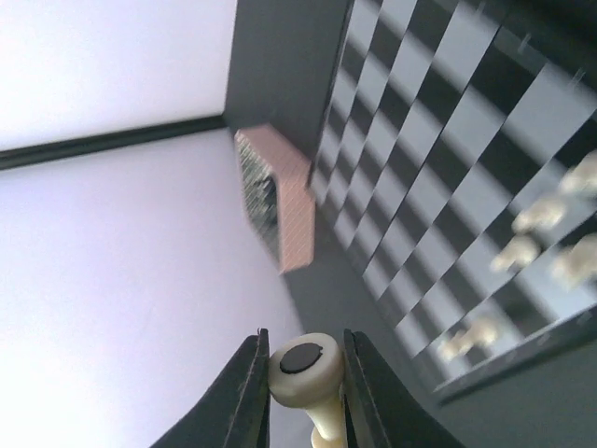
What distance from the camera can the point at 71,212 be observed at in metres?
0.75

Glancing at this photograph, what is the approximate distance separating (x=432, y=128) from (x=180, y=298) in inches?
25.12

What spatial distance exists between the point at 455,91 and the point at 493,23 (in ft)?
0.13

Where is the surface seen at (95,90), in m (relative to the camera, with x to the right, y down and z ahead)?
(-0.376, -0.255, 0.683)

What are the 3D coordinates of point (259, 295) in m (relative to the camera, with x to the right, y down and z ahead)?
(-0.075, 0.152, 0.790)

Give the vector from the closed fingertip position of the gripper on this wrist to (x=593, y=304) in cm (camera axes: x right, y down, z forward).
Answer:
(14.6, 0.6, 8.4)

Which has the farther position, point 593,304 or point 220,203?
point 220,203

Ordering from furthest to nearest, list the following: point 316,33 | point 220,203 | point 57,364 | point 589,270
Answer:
point 220,203
point 57,364
point 316,33
point 589,270

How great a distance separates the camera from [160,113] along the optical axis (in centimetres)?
81.8

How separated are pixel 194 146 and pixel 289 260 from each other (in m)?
0.47

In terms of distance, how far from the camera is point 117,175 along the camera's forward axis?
79.8cm

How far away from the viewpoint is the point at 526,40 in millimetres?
175

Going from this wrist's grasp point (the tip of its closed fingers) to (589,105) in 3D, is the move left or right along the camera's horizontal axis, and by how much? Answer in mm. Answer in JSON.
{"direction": "right", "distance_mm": 127}

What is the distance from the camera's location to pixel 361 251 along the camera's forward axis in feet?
1.25

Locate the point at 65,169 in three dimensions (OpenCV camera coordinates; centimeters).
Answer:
(-49.0, -11.9, 77.4)

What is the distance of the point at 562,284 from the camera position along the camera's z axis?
191mm

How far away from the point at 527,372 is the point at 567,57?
0.649 feet

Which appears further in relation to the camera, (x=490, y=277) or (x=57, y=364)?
(x=57, y=364)

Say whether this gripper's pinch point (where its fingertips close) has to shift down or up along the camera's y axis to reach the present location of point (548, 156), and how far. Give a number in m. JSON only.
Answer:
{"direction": "up", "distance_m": 0.068}

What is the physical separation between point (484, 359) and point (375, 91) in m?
0.22

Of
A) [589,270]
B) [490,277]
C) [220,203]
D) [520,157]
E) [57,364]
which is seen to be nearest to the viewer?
[589,270]

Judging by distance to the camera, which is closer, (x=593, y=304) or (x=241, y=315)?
(x=593, y=304)

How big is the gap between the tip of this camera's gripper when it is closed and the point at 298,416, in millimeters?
731

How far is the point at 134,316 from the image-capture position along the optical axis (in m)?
0.72

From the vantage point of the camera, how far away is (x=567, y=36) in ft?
0.54

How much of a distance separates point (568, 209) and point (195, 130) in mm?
809

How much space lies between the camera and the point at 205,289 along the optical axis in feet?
2.52
